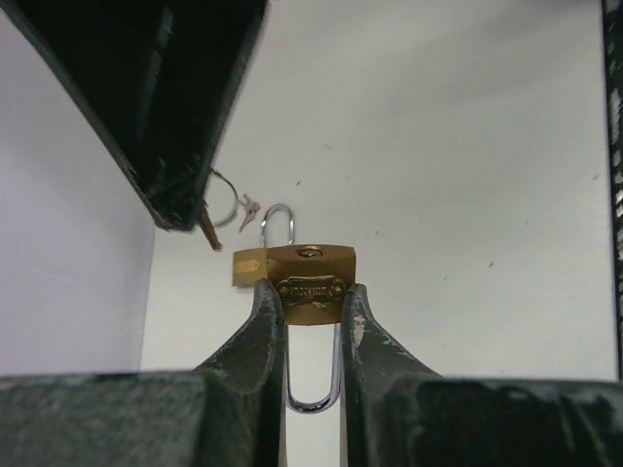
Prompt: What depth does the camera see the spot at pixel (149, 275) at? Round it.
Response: 78 cm

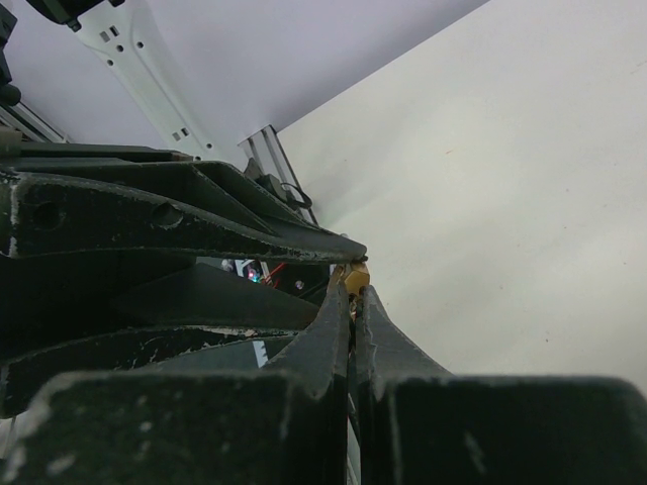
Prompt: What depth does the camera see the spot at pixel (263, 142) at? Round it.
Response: 80 cm

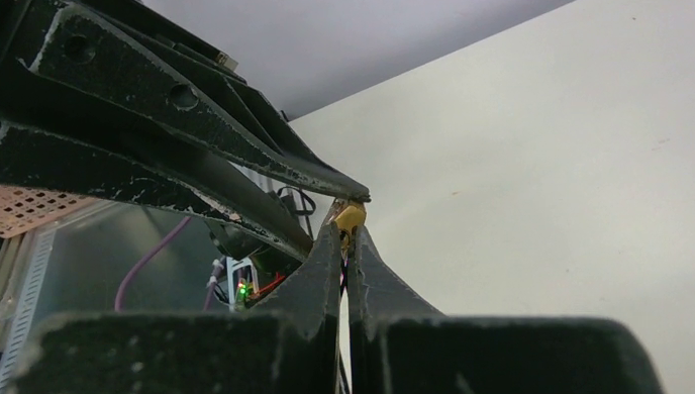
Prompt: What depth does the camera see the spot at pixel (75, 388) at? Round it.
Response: 3 cm

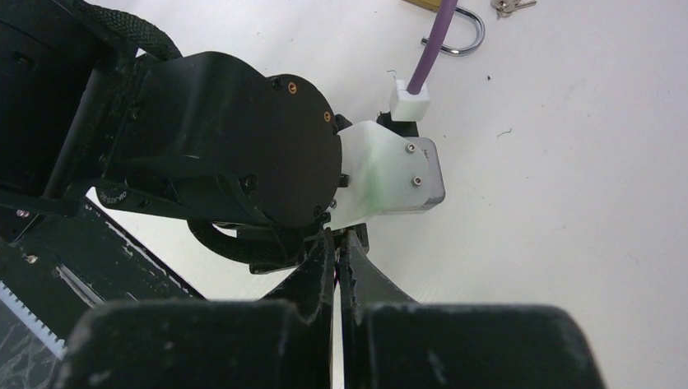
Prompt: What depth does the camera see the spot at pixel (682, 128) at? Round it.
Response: 34 cm

